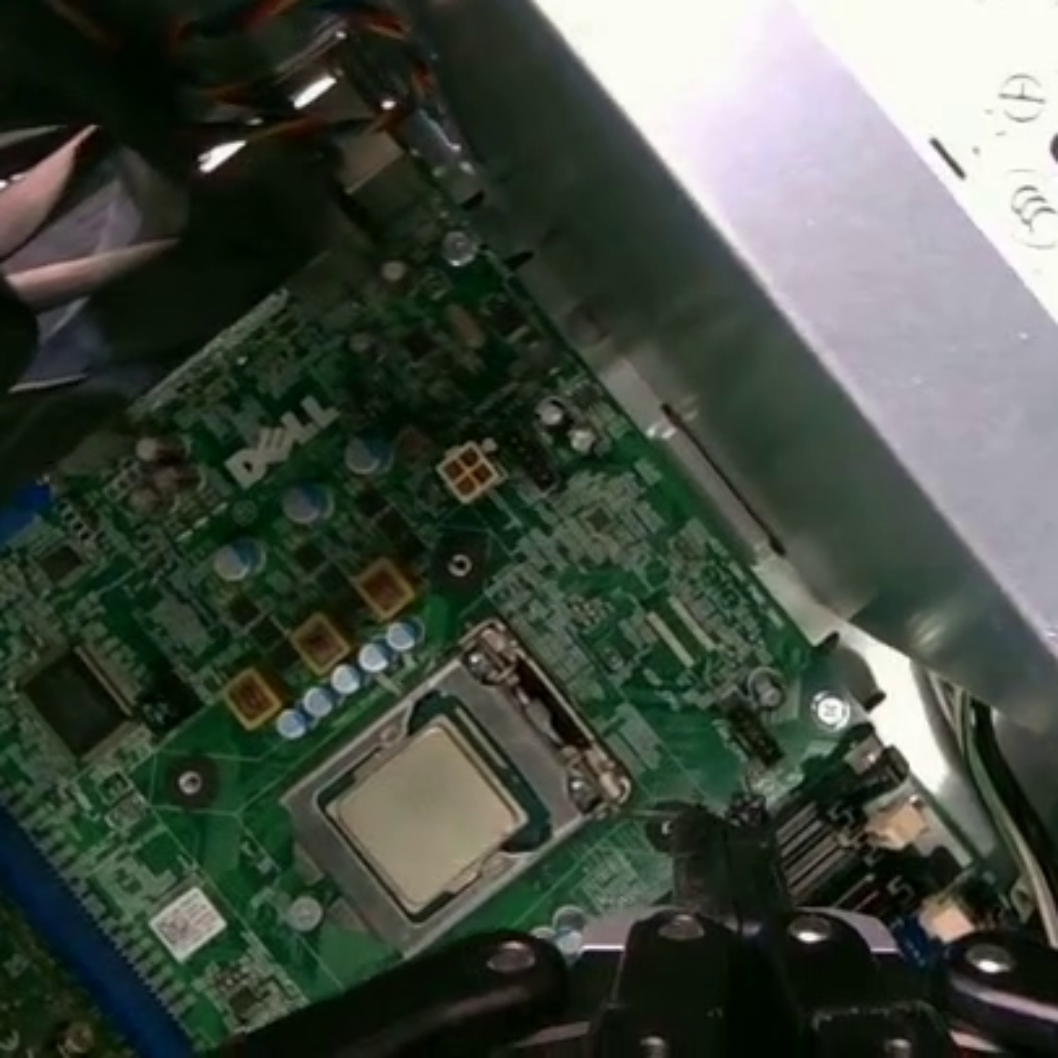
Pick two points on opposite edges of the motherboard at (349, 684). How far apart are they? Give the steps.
Real span ≈ 16.2 cm
Endpoints: (45, 934), (648, 440)
Span in pixels = √((648 - 45)² + (934 - 440)²) = 780 px
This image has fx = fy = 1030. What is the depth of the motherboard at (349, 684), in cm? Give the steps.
Depth = focal length × real span / span in pixels = 1030 × 16.2 / 780 = 21.4 cm
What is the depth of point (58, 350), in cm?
17.0
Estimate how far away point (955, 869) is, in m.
0.214
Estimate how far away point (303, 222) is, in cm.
19.9
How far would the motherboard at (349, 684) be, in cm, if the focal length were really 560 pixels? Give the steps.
Depth = focal length × real span / span in pixels = 560 × 16.2 / 780 = 11.6 cm
